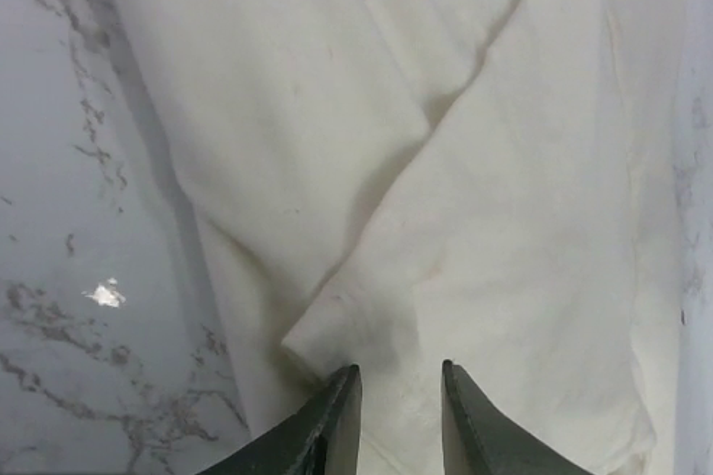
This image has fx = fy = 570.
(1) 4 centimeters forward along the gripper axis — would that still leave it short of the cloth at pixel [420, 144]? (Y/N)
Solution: Y.
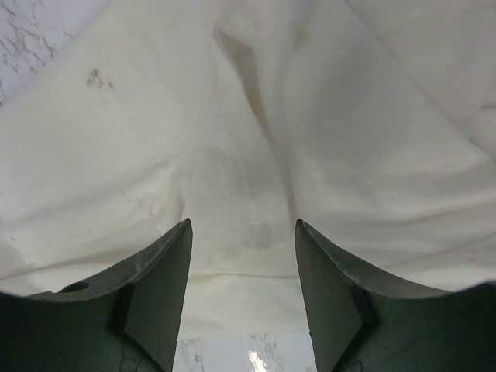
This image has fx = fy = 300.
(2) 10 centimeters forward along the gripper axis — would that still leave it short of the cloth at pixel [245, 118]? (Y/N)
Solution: N.
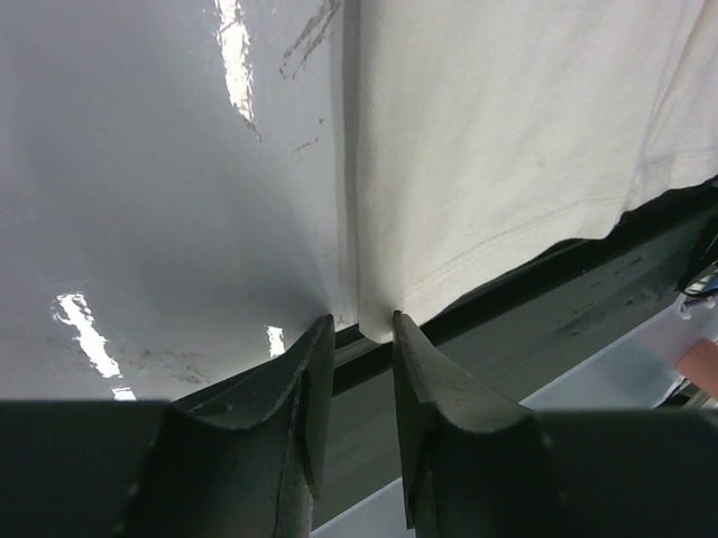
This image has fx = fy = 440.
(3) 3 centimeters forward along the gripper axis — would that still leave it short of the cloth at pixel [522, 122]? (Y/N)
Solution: Y.
